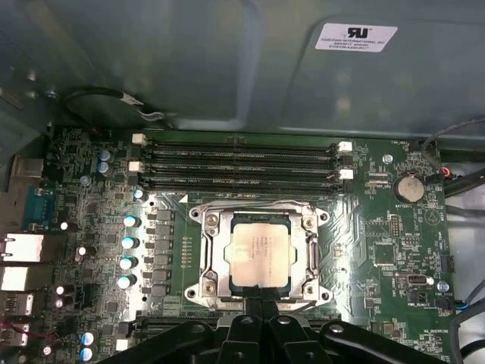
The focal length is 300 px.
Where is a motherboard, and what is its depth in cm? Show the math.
Location: (157, 227)
Edges: (4, 246), (448, 246)
Apparent size = 448 − 4 = 444 px
Actual size ≈ 30.7 cm
Depth = focal length × actual size ÷ apparent size = 300 × 30.7 ÷ 444 = 20.7 cm
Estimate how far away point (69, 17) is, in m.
0.122
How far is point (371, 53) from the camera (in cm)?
13.7
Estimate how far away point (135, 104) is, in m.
0.196
